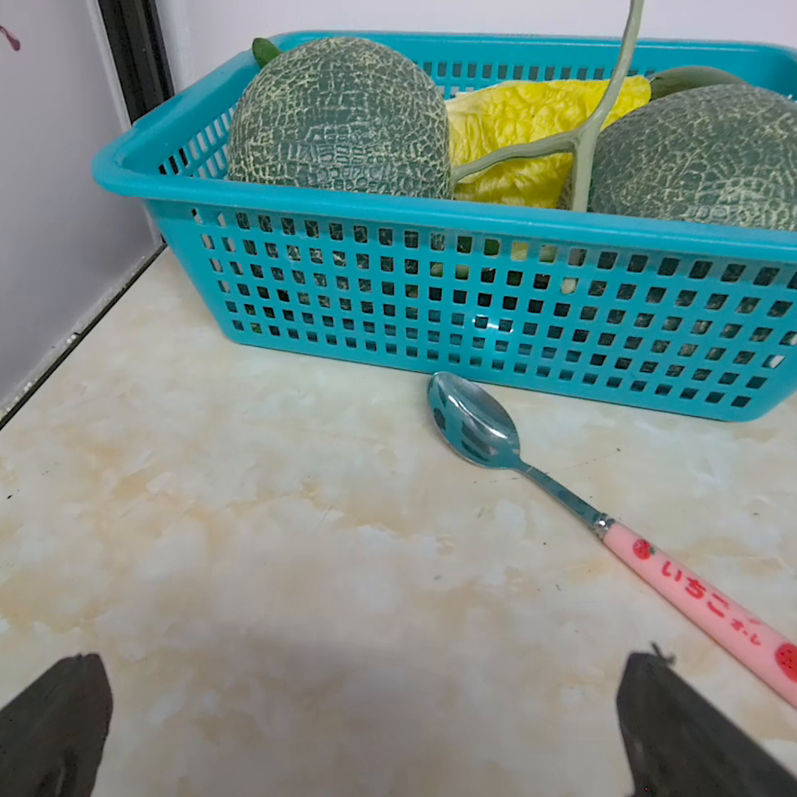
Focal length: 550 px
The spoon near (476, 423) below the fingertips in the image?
No.
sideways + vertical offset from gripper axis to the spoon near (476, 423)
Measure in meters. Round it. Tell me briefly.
Shift 0.06 m right and 0.03 m down.
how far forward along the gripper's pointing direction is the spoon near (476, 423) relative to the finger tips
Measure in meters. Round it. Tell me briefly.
About 0.14 m.
